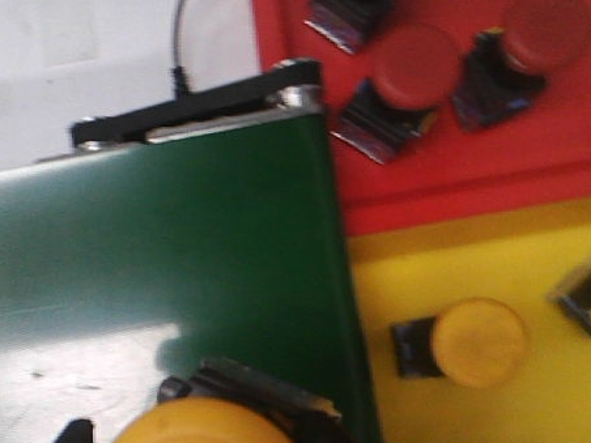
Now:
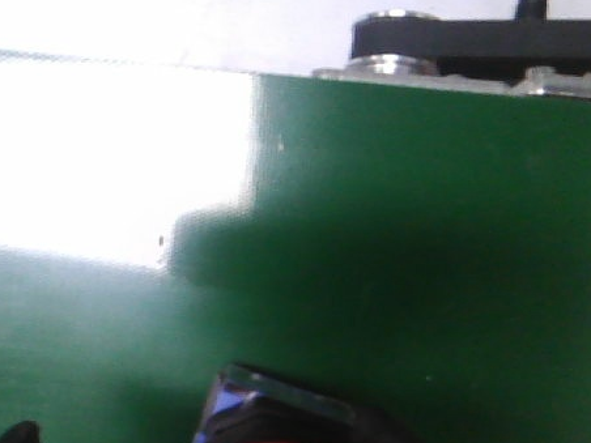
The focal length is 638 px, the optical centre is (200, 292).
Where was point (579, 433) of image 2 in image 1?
[235, 311]
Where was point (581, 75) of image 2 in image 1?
[186, 125]
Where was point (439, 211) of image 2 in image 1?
[124, 215]
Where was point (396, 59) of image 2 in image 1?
[94, 143]
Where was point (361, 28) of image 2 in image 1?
[72, 131]
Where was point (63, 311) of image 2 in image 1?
out of view
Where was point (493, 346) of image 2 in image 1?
[175, 279]
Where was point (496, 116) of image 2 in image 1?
[138, 158]
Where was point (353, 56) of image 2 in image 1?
[73, 148]
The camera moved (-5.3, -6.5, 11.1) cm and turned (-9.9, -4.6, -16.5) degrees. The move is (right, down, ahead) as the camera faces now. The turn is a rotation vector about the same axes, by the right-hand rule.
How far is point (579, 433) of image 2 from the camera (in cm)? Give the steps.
In image 1: (235, 311)
Lens distortion: small
Corrected for the turn = (235, 311) rotated by (9.9, 4.6, 16.5) degrees = (296, 218)
Shift in x = 296 − 579 = -283 px
Pixels from centre = 296 − 200 = 96 px
Depth = (focal length × move right − pixels from centre × move ahead) ÷ shift = (638 × (-5.3) − 96 × 11.1) ÷ (-283) = (-3381.4 − 1065.6) ÷ (-283) = -4447 ÷ (-283) = 15.7 cm
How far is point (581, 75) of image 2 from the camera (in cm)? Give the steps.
In image 1: (186, 125)
Lens distortion: small
Corrected for the turn = (186, 125) rotated by (9.9, 4.6, 16.5) degrees = (305, 12)
Shift in x = 305 − 581 = -276 px
Pixels from centre = 305 − 200 = 105 px
Depth = (focal length × move right − pixels from centre × move ahead) ÷ shift = (638 × (-5.3) − 105 × 11.1) ÷ (-276) = (-3381.4 − 1165.5) ÷ (-276) = -4546.9 ÷ (-276) = 16.5 cm
